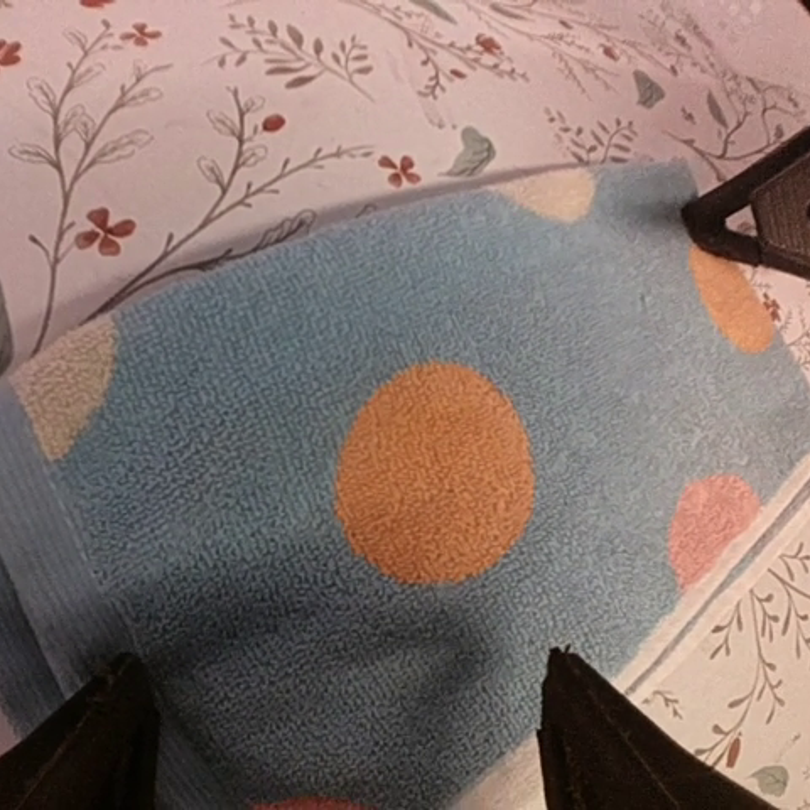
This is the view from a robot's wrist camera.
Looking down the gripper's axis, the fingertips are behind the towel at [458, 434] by 4 centimeters.
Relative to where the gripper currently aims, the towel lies 2 centimeters right and 3 centimeters up.
